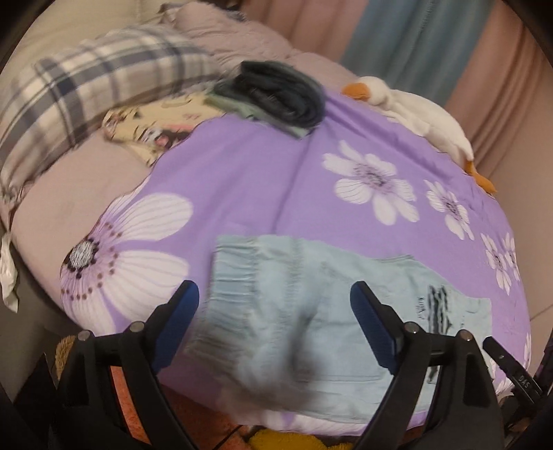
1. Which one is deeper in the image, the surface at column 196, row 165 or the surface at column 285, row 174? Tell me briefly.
The surface at column 285, row 174, I'd say.
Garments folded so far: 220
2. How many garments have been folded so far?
220 garments
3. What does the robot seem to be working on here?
It seems to be handling or folding a light grey-blue piece of cloth.
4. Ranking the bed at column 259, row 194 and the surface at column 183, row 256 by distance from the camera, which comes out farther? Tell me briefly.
Farther: the bed at column 259, row 194
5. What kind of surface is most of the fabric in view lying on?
It is lying on a bed with a purple cover patterned with large white flowers.
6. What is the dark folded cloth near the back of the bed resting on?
A grey-green folded cloth
